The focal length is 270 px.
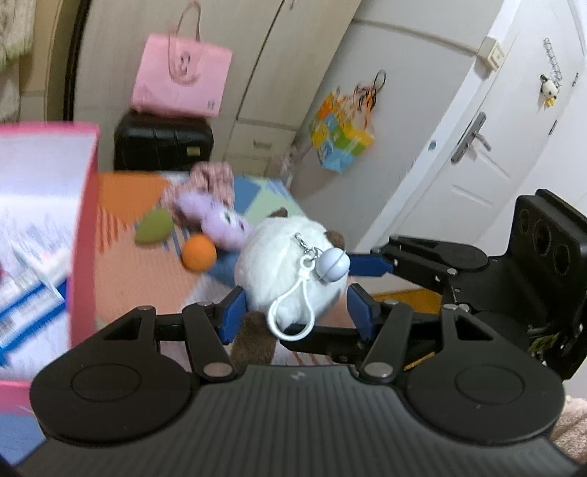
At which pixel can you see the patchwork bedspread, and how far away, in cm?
(139, 271), 26.3 cm

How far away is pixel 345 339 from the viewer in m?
0.123

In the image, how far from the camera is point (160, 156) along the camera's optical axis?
0.801 meters

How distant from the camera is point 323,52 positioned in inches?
39.99

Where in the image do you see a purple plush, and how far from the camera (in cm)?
(217, 219), 30.1 cm

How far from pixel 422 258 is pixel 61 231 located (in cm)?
37.6

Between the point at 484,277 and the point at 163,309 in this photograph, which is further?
the point at 163,309

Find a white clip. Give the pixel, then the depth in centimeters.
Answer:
(304, 267), 13.7 centimeters

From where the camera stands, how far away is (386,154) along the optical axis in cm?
87.4

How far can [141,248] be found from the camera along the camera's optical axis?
0.938 ft

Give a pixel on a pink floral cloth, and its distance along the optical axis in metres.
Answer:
[212,180], 0.373 metres

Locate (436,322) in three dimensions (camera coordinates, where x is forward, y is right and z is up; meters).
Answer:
(0.089, 0.052, -0.036)

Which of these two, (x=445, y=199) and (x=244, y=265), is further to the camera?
(x=445, y=199)

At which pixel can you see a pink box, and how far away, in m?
[83, 228], 0.172 m

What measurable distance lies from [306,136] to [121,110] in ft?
2.715

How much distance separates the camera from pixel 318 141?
3.320ft

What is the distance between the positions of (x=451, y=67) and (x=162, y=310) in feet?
3.033

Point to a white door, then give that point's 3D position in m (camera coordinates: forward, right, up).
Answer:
(477, 146), at (0.815, 0.662, 0.296)

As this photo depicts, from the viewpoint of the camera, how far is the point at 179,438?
0.035m

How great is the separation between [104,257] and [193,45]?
805mm

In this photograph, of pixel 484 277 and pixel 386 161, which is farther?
pixel 386 161

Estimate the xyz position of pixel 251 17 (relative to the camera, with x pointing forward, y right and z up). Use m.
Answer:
(0.782, -0.163, 0.770)

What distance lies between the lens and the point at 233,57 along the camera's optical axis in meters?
0.877
